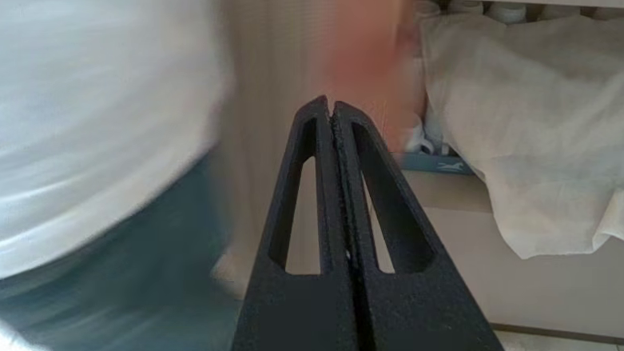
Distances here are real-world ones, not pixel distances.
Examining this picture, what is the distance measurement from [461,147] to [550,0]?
1.004 ft

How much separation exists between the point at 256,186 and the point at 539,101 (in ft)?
1.567

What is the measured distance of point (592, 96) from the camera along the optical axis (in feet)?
2.721

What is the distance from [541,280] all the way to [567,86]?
14.74 inches

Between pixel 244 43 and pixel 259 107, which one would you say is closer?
pixel 244 43

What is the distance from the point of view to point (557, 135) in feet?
2.802

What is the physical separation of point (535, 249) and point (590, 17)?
40.3cm

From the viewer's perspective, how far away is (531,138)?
860 millimetres

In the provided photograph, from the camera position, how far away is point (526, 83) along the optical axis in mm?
847

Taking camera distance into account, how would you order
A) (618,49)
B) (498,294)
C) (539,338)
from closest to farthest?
1. (618,49)
2. (498,294)
3. (539,338)

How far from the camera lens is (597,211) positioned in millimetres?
885

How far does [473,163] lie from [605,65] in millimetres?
251

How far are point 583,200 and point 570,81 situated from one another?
20.1 centimetres

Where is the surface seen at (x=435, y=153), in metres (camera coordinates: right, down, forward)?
(0.215, -0.041, 0.923)

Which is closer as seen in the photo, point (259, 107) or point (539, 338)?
point (259, 107)

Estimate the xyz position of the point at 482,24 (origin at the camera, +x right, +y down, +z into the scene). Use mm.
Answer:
(285, -255, 875)

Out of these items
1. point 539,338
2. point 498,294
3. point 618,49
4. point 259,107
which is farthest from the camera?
point 539,338

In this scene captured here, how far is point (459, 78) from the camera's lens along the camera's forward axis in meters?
0.855

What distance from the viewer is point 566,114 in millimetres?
842

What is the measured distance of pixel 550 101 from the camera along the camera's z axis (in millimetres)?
843

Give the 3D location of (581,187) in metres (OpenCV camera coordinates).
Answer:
(0.446, 0.018, 0.892)

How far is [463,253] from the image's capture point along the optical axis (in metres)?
0.968

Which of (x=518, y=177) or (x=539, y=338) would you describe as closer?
(x=518, y=177)
